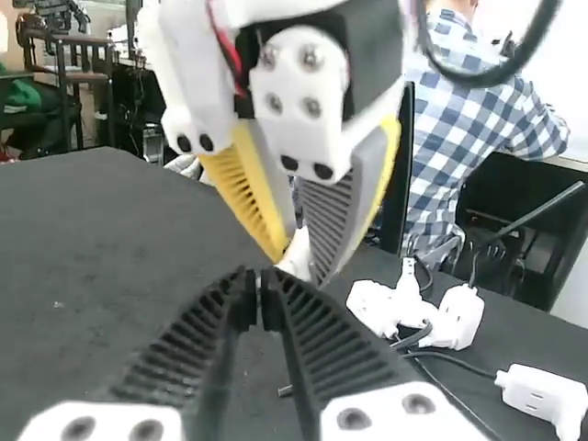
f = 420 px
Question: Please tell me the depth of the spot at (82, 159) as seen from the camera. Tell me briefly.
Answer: About 65.6 cm from the camera.

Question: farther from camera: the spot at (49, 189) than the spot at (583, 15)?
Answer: No.

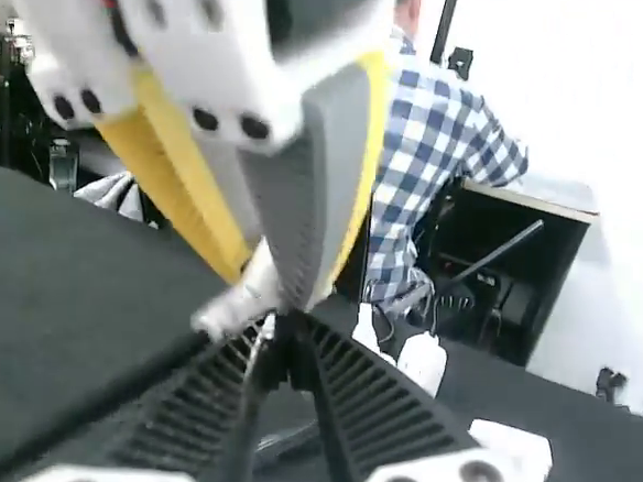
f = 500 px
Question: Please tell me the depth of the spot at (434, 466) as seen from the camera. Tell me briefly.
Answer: About 7.8 cm from the camera.

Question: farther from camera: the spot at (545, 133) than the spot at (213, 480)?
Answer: Yes.

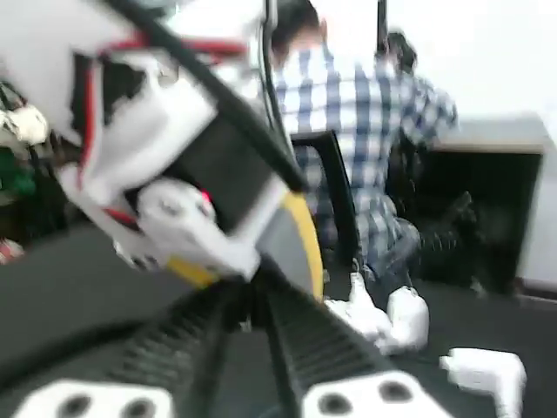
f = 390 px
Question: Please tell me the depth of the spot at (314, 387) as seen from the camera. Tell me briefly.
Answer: About 7.8 cm from the camera.

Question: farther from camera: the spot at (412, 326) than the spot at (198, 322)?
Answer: Yes.

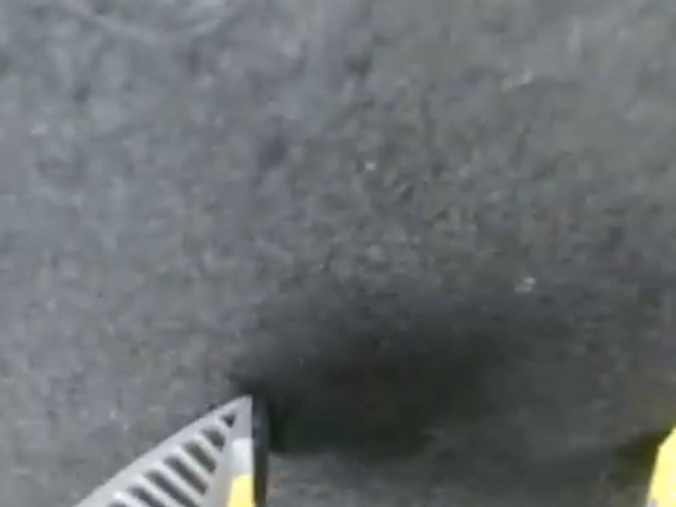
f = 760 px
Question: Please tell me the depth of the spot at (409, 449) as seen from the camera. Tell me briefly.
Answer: About 13.4 cm from the camera.

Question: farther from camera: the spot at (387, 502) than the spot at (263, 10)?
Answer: Yes.

